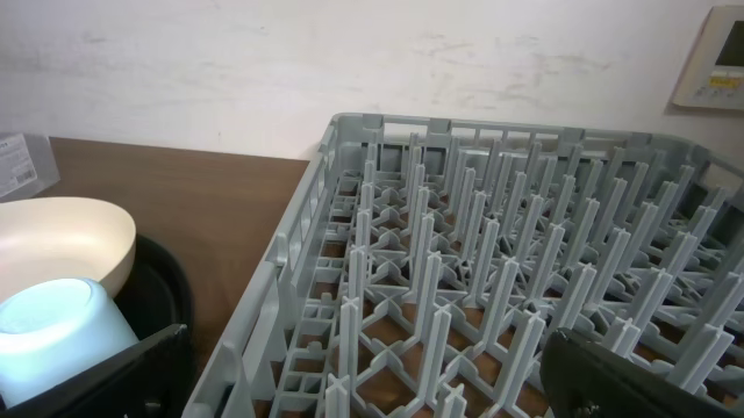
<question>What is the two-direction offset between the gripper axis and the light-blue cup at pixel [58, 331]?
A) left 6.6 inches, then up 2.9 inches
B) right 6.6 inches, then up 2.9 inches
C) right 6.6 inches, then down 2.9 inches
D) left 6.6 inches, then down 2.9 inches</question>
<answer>D</answer>
